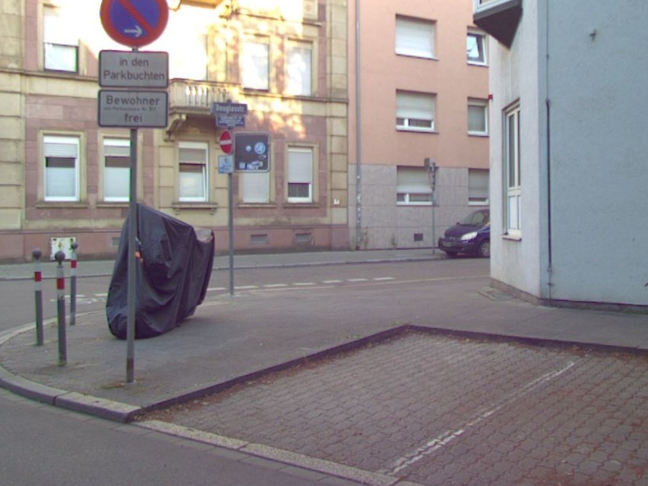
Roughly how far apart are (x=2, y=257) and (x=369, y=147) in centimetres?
1267

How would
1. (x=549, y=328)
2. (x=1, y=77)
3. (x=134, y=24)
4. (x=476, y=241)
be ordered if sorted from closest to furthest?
(x=134, y=24)
(x=549, y=328)
(x=1, y=77)
(x=476, y=241)

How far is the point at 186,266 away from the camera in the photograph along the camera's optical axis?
9.23 m

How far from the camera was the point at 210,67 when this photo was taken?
76.8 ft

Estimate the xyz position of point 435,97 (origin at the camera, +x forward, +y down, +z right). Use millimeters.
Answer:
(28538, -5393, 4286)

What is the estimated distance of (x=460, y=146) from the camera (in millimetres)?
29050

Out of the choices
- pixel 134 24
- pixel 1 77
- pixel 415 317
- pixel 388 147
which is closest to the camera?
pixel 134 24

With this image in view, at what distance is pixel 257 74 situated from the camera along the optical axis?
24.7 m

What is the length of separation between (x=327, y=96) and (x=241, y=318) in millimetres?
16614

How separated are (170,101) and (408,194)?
22.3m

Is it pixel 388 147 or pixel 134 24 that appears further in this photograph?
pixel 388 147

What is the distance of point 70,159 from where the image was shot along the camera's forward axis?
21525 mm

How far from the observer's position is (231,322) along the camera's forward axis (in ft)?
32.8

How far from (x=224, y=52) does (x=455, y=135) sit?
9.98 m

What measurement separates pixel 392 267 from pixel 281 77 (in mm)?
7698

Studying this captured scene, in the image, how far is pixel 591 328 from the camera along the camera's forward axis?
28.3ft

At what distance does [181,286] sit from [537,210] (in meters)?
5.04

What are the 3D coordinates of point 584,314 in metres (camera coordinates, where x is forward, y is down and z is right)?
(9.76, 0.88, 3.34)

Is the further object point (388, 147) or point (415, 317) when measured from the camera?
point (388, 147)

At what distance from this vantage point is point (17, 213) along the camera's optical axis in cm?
2057

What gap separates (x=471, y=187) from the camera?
97.7ft

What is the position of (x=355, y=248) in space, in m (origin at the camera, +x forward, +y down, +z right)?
(26.61, 0.17, 1.14)

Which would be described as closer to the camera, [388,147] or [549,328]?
[549,328]
